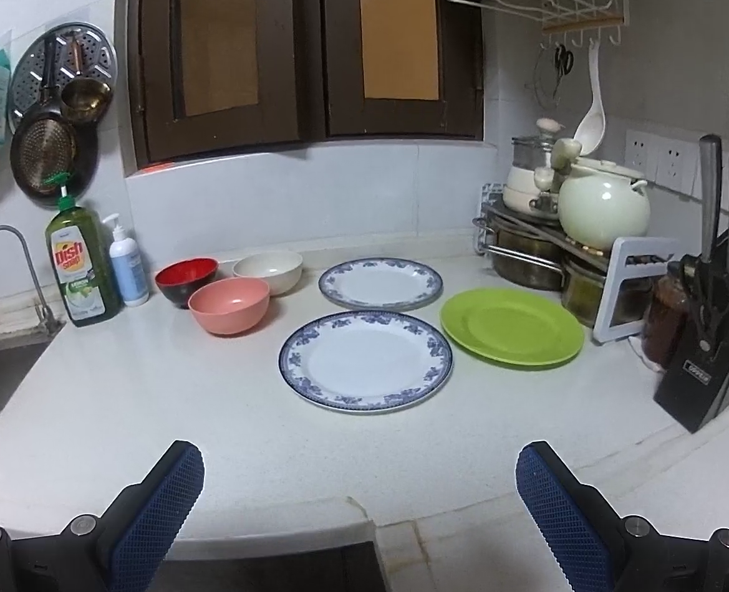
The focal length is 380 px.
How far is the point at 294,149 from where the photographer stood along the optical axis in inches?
26.55

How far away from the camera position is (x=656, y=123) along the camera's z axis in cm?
46.4

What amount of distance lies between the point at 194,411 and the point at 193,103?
59.9cm

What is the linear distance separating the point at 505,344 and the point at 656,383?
23.3cm

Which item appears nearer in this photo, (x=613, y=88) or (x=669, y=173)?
(x=669, y=173)

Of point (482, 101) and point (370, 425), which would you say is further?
point (482, 101)

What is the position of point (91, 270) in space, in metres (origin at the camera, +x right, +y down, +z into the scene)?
(-0.488, -0.058, 0.565)

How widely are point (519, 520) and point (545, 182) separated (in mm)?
503

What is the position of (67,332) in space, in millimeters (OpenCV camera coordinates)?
(-568, 56, 574)

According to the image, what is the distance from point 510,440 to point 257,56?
27.44 inches

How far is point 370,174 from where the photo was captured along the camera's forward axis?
725 mm

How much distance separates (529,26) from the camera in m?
0.606

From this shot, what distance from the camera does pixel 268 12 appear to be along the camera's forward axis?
52.6cm

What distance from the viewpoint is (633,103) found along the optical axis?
1.645ft

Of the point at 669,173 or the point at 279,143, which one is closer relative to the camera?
the point at 669,173

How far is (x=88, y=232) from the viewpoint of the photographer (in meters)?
0.545

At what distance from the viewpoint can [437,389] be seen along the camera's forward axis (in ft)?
1.396

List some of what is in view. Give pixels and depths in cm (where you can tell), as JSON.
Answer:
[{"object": "red-and-black bowl", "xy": [186, 278]}, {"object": "green plate", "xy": [512, 326], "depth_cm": 54.2}, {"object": "dish soap bottle", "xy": [80, 269], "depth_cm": 55.1}, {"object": "pot rack", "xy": [560, 237], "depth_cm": 55.1}, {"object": "cream bowl", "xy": [267, 271]}, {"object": "pink bowl", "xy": [229, 303]}]
